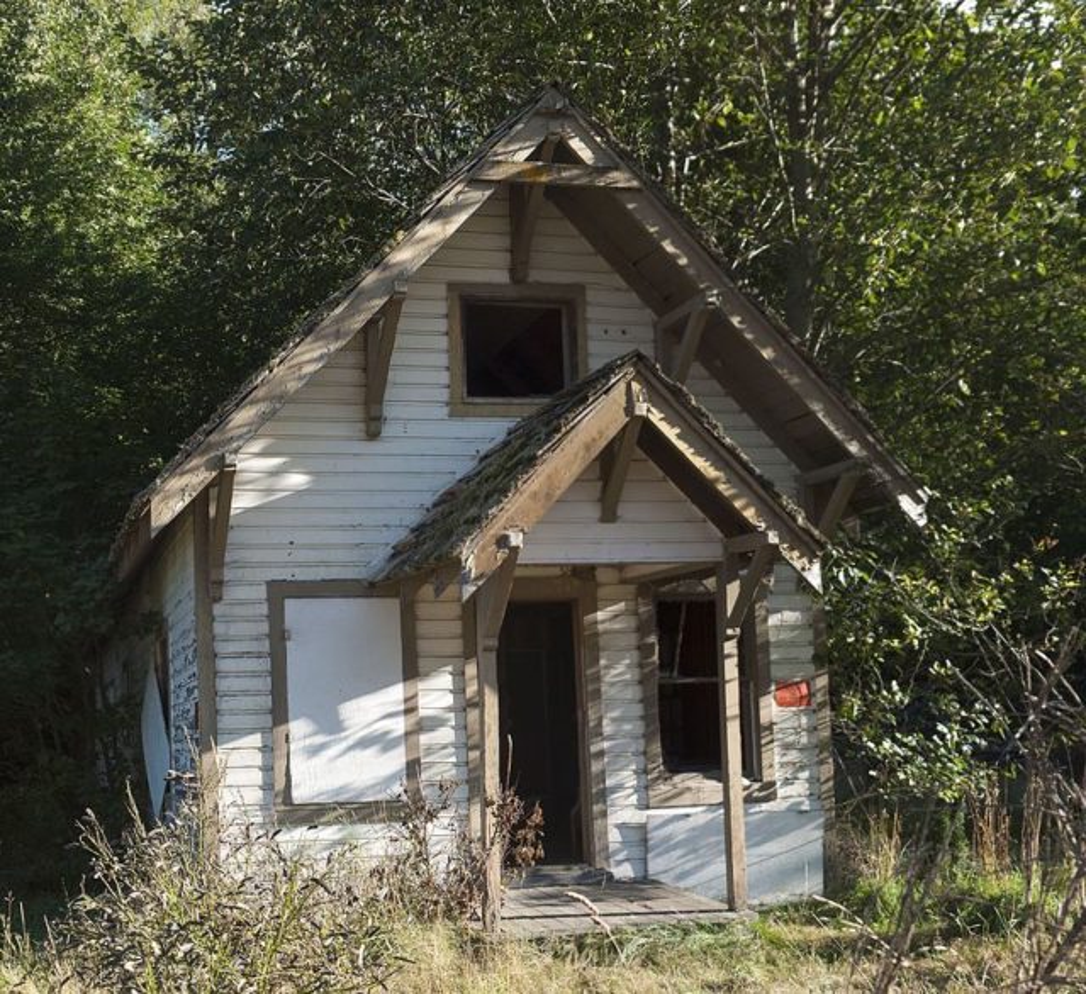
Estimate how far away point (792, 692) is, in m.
12.641
